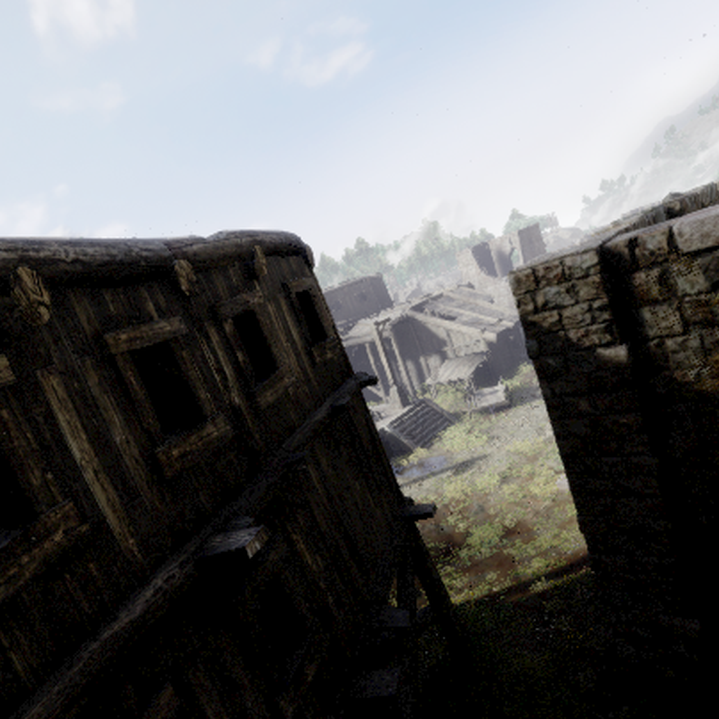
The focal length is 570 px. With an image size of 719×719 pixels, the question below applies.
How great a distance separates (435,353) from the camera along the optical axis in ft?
127

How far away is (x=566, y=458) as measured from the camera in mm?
9006

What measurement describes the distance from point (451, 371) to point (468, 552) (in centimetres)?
1924

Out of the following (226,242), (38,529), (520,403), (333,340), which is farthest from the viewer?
(520,403)

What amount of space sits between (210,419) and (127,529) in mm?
1726

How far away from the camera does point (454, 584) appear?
1602 centimetres

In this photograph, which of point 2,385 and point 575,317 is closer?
point 2,385

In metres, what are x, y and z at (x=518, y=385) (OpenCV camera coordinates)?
(8.80, 1.52, 32.33)

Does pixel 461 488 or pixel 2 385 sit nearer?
pixel 2 385

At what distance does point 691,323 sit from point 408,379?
30.5 m

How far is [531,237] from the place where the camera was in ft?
186

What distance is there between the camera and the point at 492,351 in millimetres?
36363

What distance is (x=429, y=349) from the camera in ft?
128

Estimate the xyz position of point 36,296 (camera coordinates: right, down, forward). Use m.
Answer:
(-2.53, -0.49, 4.34)

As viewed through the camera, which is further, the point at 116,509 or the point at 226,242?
the point at 226,242

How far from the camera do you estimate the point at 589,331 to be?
8.22 metres

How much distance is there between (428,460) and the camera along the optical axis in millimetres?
25815

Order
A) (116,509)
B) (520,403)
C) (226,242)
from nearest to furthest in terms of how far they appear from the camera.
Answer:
(116,509)
(226,242)
(520,403)

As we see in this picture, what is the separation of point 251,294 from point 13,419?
4.35 meters

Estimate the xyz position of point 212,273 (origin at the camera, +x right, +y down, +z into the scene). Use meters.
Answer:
(-1.88, -1.08, 7.23)

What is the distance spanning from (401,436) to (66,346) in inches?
930

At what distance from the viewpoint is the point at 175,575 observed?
4536 millimetres

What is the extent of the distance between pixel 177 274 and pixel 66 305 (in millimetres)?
1692
